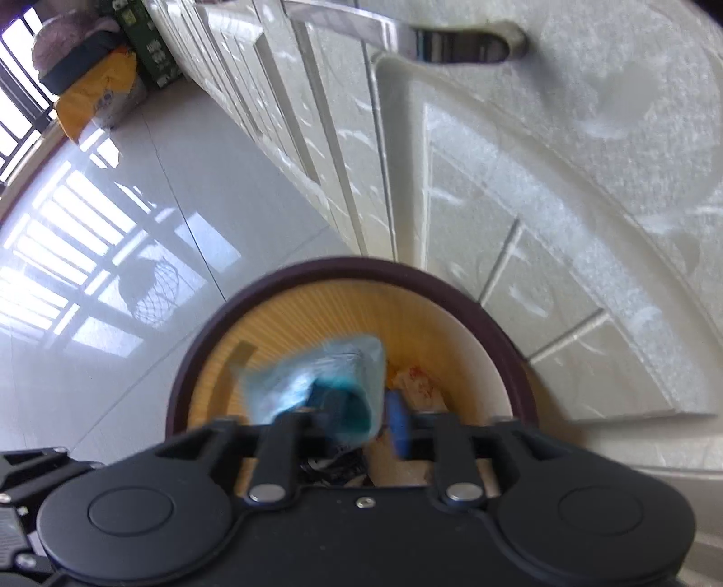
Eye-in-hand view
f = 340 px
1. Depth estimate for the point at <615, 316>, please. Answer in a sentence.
The point at <615, 316> lies at roughly 3.8 in from the camera.
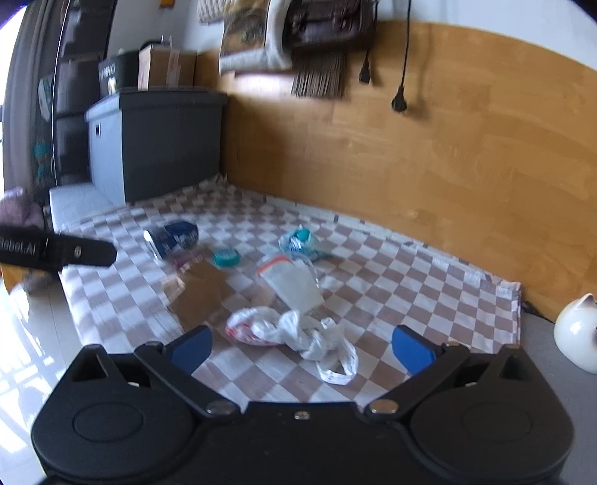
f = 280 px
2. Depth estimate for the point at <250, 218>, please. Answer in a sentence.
The point at <250, 218> lies at roughly 27.8 in from the camera.
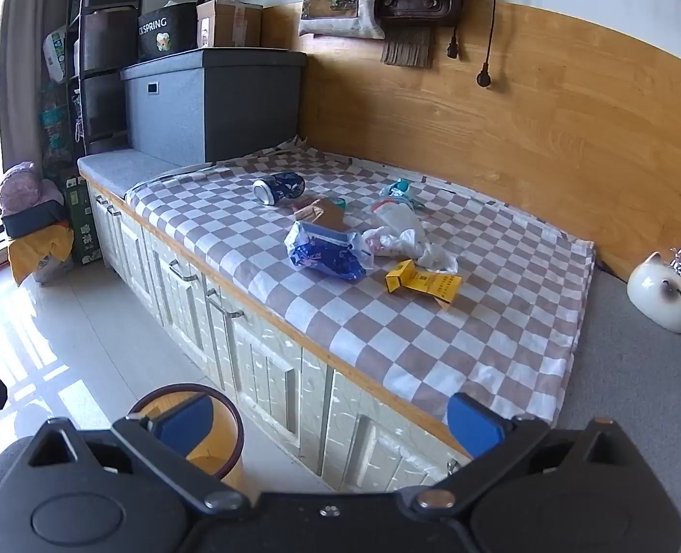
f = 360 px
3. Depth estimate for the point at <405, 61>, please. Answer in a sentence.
The point at <405, 61> lies at roughly 31.5 in from the camera.
